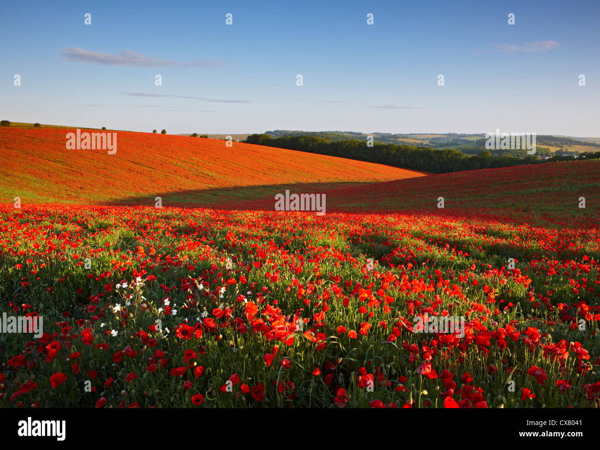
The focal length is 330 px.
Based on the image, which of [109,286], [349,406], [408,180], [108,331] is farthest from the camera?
[408,180]

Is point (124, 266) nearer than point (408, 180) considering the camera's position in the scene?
Yes

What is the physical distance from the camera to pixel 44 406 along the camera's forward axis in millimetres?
2441

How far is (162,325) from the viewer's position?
332cm

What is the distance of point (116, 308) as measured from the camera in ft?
10.4

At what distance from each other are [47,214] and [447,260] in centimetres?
1269

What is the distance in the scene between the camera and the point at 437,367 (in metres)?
2.65

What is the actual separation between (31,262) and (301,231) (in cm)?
595

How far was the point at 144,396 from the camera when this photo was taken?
8.14 feet

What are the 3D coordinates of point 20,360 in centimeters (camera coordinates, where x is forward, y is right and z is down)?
(244, -205, 100)

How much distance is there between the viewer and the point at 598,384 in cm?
215

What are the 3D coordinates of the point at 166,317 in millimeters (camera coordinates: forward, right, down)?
(3583, -1446, 1001)

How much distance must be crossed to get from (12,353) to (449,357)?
13.2 feet

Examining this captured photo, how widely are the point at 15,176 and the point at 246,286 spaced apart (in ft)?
146

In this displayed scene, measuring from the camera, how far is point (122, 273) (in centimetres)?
489

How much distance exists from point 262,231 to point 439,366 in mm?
6967

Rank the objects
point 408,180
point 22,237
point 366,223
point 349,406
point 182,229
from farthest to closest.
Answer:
point 408,180, point 366,223, point 182,229, point 22,237, point 349,406

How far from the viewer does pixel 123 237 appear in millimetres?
8246

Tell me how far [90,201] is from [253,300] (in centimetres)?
3303

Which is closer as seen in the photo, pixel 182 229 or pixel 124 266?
pixel 124 266

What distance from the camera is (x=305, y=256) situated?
21.1ft

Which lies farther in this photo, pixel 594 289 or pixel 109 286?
pixel 594 289

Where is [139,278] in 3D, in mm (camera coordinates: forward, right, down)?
(3619, -1753, 589)
